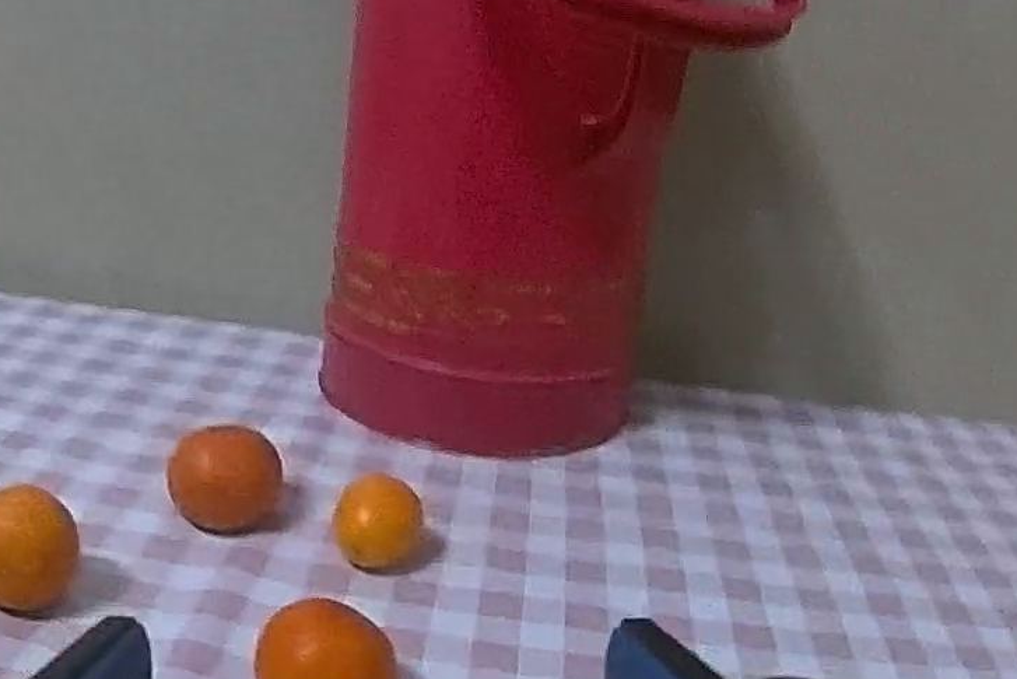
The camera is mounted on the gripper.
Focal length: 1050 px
<question>Say which is more distant from the camera: the small orange citrus near (16, 542) or the tangerine near (225, 473).</question>
<answer>The tangerine.</answer>
<question>What would you say the width of the tangerine near (225, 473) is, in cm?</question>
<answer>Around 4.2 cm.</answer>
<question>How far is the tangerine near (225, 473) to the small orange citrus near (16, 542), in cm?</question>
<answer>Around 8.7 cm.</answer>
